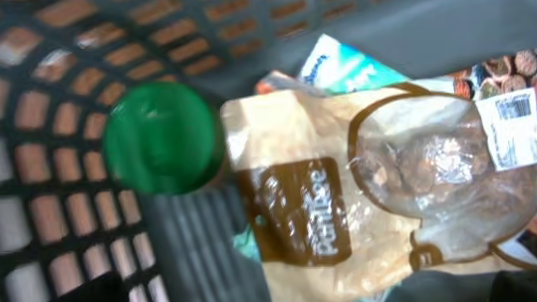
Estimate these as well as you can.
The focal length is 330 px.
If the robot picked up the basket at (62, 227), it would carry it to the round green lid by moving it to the right in the frame.
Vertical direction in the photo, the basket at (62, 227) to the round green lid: up.
